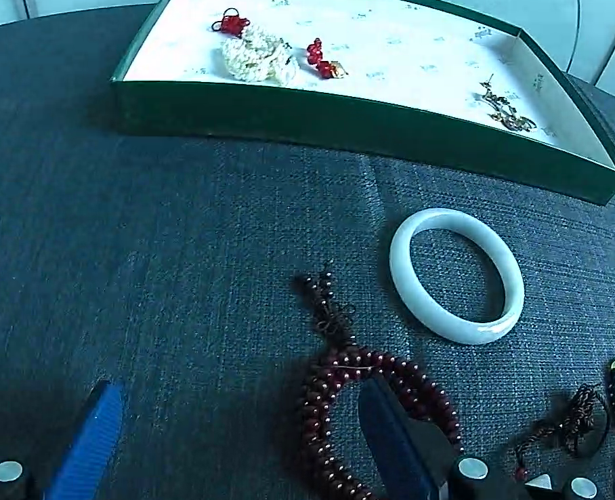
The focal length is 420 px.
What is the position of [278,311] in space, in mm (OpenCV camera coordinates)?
(-11, 24, 161)

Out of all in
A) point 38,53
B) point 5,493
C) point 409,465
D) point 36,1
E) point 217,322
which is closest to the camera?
point 5,493

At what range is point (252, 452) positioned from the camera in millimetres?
128

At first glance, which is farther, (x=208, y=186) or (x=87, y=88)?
(x=87, y=88)

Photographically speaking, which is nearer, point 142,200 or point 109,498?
point 109,498

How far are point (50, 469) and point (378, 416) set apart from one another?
7.7 centimetres

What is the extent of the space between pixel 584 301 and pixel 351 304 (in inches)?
5.60

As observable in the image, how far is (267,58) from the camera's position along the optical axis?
252mm

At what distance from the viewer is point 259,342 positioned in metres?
0.152

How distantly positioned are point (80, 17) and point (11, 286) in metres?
0.296

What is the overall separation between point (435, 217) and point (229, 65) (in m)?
0.159

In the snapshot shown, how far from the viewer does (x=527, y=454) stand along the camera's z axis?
141 millimetres

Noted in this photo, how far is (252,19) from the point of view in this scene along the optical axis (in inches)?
12.17

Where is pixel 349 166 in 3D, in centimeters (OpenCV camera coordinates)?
(2.3, -4.4, 21.6)

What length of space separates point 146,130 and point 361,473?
19.4 centimetres

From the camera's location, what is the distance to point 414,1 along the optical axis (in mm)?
333

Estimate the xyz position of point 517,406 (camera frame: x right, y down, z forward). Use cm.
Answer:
(9.3, 6.4, 15.3)

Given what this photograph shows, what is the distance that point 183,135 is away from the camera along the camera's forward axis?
211 mm

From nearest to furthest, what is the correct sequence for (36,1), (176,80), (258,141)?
(176,80), (258,141), (36,1)

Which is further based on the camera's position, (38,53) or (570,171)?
(38,53)

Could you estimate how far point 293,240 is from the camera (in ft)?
0.598

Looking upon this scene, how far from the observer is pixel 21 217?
0.167m

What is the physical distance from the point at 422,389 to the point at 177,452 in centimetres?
9.1
